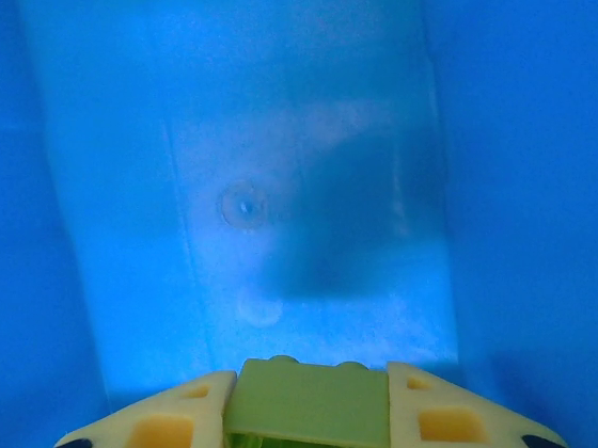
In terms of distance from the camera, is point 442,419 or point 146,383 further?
point 146,383

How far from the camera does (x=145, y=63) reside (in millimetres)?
134

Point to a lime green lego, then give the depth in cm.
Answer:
(309,406), 7.2 cm

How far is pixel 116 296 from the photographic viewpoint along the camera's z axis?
14.4cm

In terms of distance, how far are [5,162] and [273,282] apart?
8.8 centimetres

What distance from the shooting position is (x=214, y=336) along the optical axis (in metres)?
0.142

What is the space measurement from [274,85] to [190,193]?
44 mm

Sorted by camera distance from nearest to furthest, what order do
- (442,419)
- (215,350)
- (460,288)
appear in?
(442,419) < (460,288) < (215,350)

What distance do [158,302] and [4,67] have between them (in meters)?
0.087

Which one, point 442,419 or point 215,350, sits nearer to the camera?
point 442,419

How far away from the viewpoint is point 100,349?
147 millimetres

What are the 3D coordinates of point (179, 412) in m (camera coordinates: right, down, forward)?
(-0.021, 0.033, 0.071)

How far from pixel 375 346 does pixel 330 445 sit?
6.7 centimetres

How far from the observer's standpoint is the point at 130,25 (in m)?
0.132

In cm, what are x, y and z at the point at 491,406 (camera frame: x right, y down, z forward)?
(3.3, 3.1, 7.0)

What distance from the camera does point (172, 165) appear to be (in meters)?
0.137

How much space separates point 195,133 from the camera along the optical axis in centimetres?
13.5

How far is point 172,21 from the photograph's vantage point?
5.15 inches
